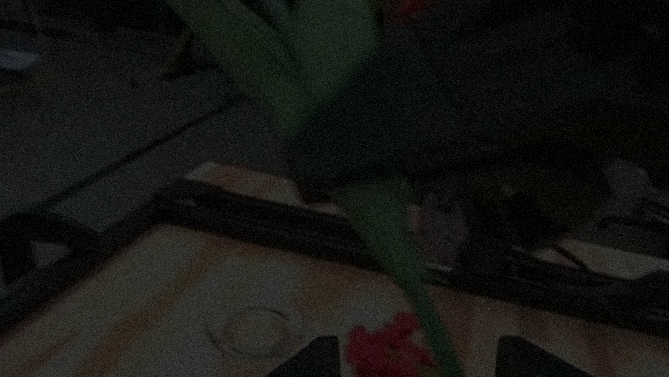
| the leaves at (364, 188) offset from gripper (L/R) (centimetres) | left 1.1 |
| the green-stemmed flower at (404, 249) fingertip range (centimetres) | 2.4 |
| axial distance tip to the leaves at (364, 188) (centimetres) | 1.6 |
